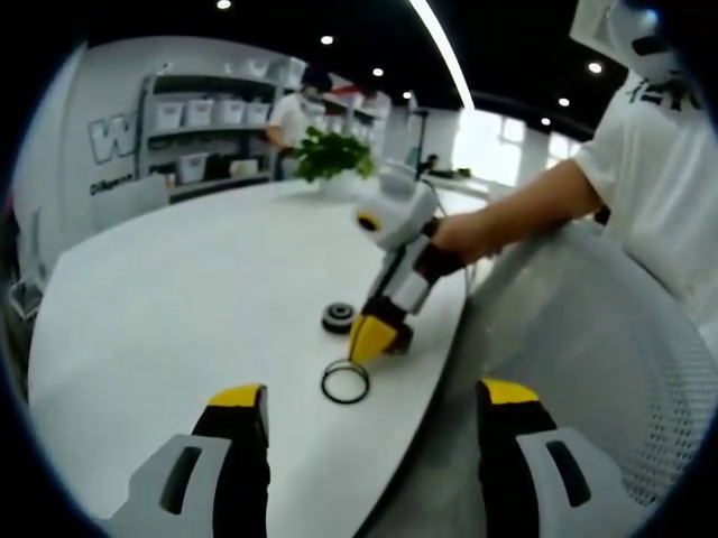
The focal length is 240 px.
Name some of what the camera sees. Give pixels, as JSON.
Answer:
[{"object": "ring", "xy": [344, 381]}]

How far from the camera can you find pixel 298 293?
333mm

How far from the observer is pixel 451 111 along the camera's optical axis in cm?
404.1

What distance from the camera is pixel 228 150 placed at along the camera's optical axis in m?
2.11

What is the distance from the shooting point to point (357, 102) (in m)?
2.98

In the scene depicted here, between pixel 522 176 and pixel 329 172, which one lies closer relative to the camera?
pixel 329 172

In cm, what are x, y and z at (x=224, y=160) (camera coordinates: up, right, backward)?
(118.1, -145.4, -190.6)

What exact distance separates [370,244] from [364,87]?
4.43 m

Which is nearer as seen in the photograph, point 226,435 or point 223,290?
point 226,435

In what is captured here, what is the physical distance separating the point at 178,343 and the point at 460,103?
18.804 feet

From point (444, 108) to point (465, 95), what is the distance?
2.788 feet

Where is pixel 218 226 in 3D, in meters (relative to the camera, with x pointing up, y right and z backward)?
(0.137, -0.411, -0.555)

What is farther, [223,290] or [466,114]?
[466,114]

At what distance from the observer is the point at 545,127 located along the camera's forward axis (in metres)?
3.14

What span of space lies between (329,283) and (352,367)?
0.541 ft

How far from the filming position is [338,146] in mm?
805

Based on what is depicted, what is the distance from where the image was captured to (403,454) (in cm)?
15.1

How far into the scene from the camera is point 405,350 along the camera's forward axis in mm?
252
